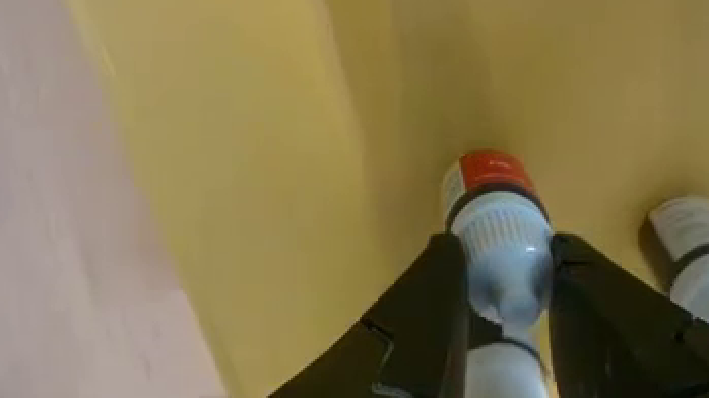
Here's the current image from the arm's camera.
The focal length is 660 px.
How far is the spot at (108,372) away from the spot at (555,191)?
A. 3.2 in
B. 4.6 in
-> B
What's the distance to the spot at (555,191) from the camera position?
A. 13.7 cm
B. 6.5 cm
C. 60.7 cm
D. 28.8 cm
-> A
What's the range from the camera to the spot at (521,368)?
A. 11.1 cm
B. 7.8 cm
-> A
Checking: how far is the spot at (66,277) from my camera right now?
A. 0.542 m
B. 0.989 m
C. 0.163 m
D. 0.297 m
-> C
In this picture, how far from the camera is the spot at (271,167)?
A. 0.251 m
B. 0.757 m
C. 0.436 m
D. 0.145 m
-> D
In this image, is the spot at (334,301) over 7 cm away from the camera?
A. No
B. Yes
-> B
